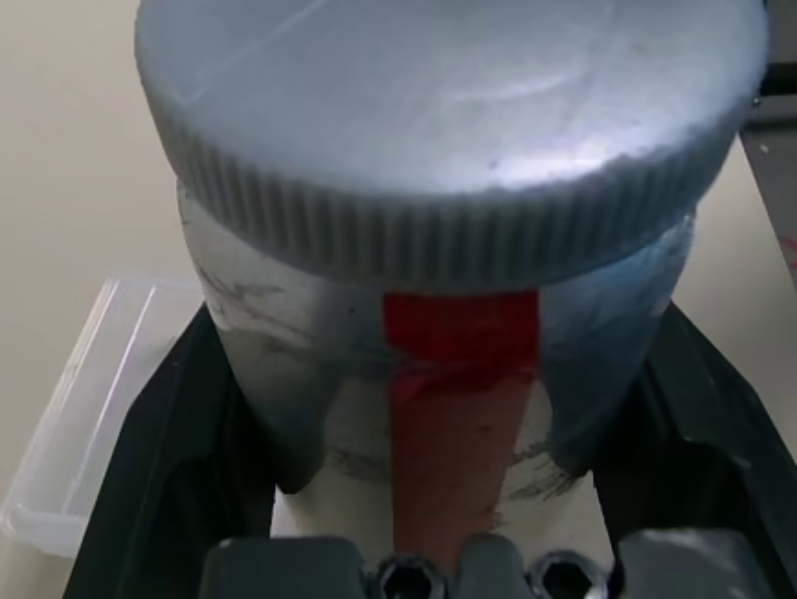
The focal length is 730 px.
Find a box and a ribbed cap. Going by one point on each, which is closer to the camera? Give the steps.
Box: pixel (96, 434), depth ~ 23.3 cm
Ribbed cap: pixel (452, 48), depth ~ 5.8 cm
Depths: 5.8 < 23.3
Answer: ribbed cap
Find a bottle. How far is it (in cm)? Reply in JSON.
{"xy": [452, 361], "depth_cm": 6.4}
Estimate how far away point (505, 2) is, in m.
0.062
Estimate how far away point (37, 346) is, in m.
0.274
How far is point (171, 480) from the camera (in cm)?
7.7
